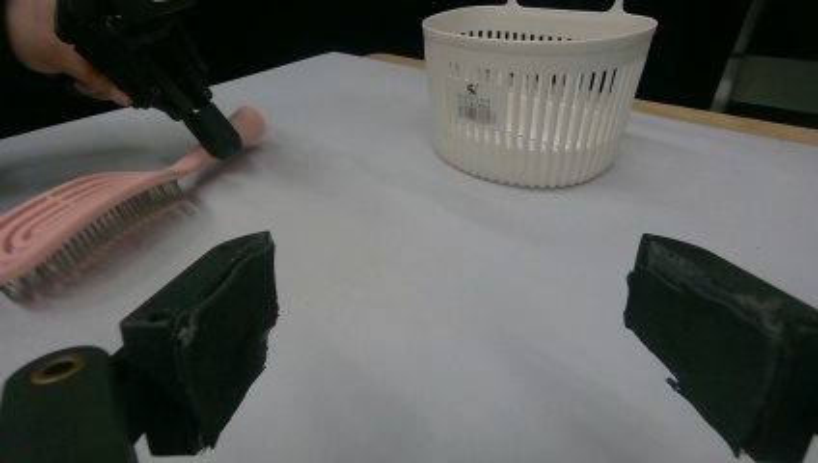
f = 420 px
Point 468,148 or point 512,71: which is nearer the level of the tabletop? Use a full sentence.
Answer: The one that's lower is point 468,148.
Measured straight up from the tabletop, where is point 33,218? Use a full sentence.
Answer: Relative to the tabletop, the height of point 33,218 is 2.9 cm.
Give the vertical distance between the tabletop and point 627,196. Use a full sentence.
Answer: Measured up from the tabletop, point 627,196 is at 0.0 cm.
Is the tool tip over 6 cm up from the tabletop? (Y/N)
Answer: Y
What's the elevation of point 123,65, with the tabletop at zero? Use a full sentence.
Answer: Relative to the tabletop, the height of point 123,65 is 9.7 cm.
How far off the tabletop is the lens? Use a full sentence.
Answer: The lens's height over the tabletop is 15.7 cm.
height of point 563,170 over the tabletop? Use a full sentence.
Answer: Relative to the tabletop, the height of point 563,170 is 1.5 cm.
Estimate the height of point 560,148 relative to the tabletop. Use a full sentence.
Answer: Relative to the tabletop, the height of point 560,148 is 3.3 cm.
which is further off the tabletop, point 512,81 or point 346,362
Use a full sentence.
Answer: Of point 512,81 and point 346,362, point 512,81 is higher.
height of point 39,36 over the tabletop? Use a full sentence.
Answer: Relative to the tabletop, the height of point 39,36 is 11.4 cm.
